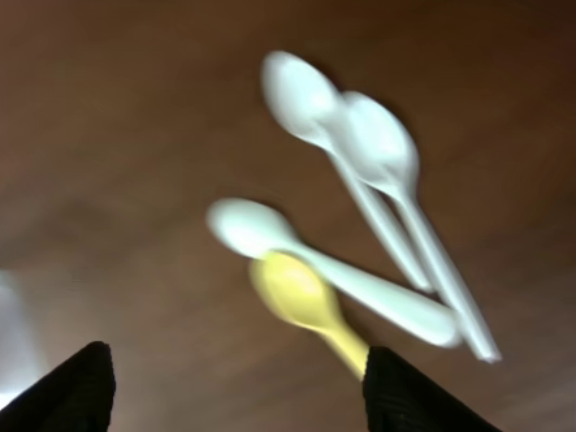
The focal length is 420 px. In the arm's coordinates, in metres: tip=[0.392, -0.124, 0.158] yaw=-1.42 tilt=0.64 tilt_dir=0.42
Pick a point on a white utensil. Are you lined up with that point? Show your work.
White utensil: pixel (248, 225)
Going straight down, the gripper lands at: (293, 316)
Error right in the picture: about -0.028 m
Error up in the picture: about 0.057 m
Picture right, in the arm's axes = (cos(yaw), sin(yaw)) = (cos(-1.42), sin(-1.42)) = (0.150, -0.989)
Picture up, in the arm's axes = (-sin(yaw), cos(yaw)) = (0.989, 0.150)
Move = error right * picture right + error up * picture up = -0.028 * (0.150, -0.989) + 0.057 * (0.989, 0.150) = (0.052, 0.036) m
New position = tip + move = (0.392, -0.124) + (0.052, 0.036) = (0.444, -0.088) m
Distance to move = sqrt(0.052^2 + 0.036^2) = 0.063 m
Lined up (within 0.02 m)? 0.063 >= 0.02, so no
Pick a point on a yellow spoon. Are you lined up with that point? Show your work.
Yellow spoon: pixel (298, 296)
Going straight down, the gripper lands at: (293, 316)
Error right in the picture: about 0.004 m
Error up in the picture: about 0.013 m
Picture right, in the arm's axes = (cos(yaw), sin(yaw)) = (cos(-1.42), sin(-1.42)) = (0.150, -0.989)
Picture up, in the arm's axes = (-sin(yaw), cos(yaw)) = (0.989, 0.150)
Move = error right * picture right + error up * picture up = 0.004 * (0.150, -0.989) + 0.013 * (0.989, 0.150) = (0.013, -0.002) m
New position = tip + move = (0.392, -0.124) + (0.013, -0.002) = (0.405, -0.126) m
Distance to move = sqrt(0.013^2 + (-0.002)^2) = 0.013 m
Lined up (within 0.02 m)? 0.013 < 0.02, so yes
